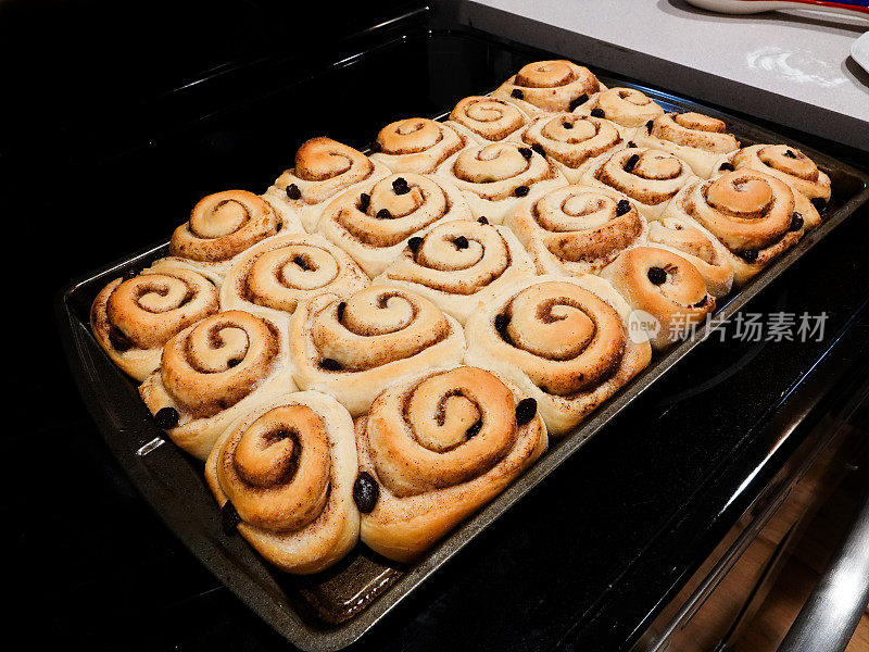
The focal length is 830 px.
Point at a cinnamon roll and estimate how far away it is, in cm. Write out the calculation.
Position in the image: (441, 455)
Endpoints: (363, 531), (511, 384)
Size in pixels = √((511 − 363)² + (531 − 384)²) = 209 px
Actual size ≈ 8.5 cm
Distance from the camera = focal length × actual size ÷ size in pixels = 830 × 8.5 ÷ 209 = 33.8 cm
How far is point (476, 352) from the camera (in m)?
0.385
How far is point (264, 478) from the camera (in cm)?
32.6
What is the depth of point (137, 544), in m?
0.364
